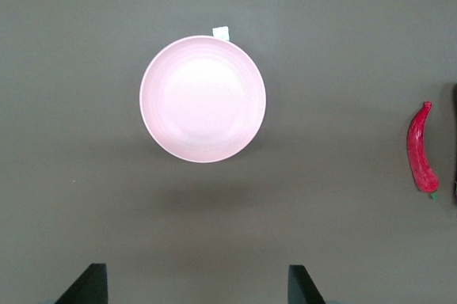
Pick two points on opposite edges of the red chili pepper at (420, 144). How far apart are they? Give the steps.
Real size ≈ 14.3 cm
Edges: (418, 112), (425, 191)
Size in the image = √((425 − 418)² + (191 − 112)²) = 79 px
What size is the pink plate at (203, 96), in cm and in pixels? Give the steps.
Real size ≈ 19.8 cm
Edges: (203, 36), (203, 161)
Size in the image = 161 − 36 = 125 px
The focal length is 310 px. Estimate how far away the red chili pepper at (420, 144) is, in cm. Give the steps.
Distance from the camera = focal length × real size / size in the image = 310 × 14.3 / 79 = 56.1 cm
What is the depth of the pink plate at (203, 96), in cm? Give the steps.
Distance from the camera = focal length × real size / size in the image = 310 × 19.8 / 125 = 49.1 cm
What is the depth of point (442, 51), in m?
0.497
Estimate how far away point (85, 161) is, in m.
0.527
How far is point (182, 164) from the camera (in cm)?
53.2
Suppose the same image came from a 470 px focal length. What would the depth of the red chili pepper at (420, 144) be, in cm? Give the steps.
Distance from the camera = focal length × real size / size in the image = 470 × 14.3 / 79 = 85.1 cm
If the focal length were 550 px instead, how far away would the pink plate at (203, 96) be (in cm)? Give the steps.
Distance from the camera = focal length × real size / size in the image = 550 × 19.8 / 125 = 87.1 cm
